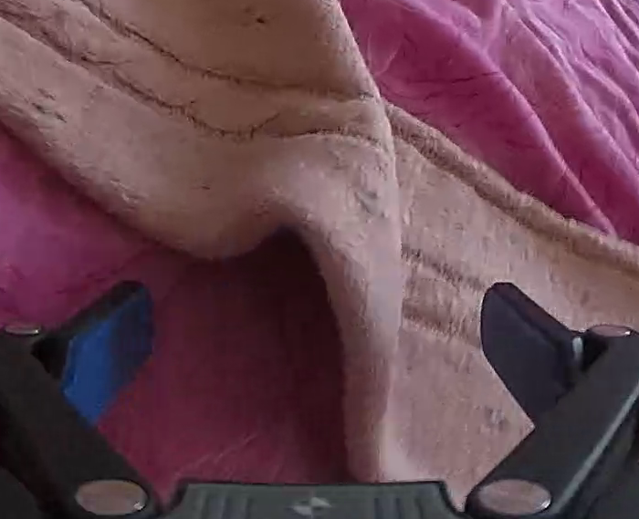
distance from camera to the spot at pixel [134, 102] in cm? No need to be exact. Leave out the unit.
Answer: 18
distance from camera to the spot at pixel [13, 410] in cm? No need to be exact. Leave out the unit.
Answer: 8
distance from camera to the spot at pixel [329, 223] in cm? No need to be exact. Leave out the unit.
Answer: 16
